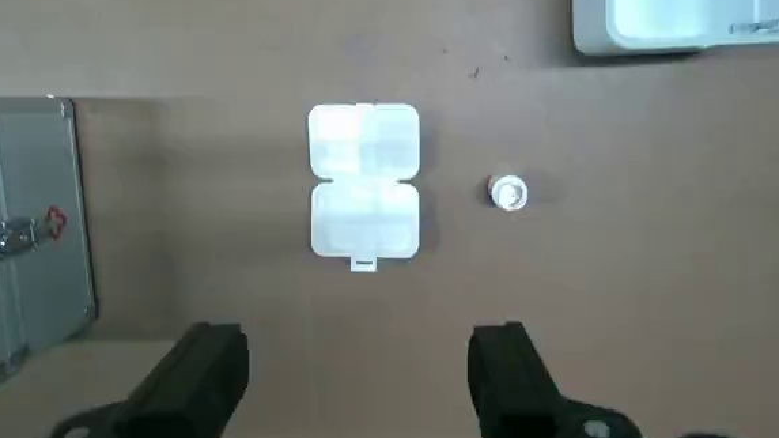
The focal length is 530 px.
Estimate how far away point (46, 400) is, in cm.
60.8
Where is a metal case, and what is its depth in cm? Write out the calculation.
Position in the image: (25, 297)
Edge pixels: (24, 99), (24, 359)
Size in pixels = 359 - 99 = 260 px
Real size ≈ 23.8 cm
Distance from the camera = focal length * real size / size in pixels = 530 * 23.8 / 260 = 48.5 cm
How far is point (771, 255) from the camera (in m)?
0.529
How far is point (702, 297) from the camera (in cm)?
54.0
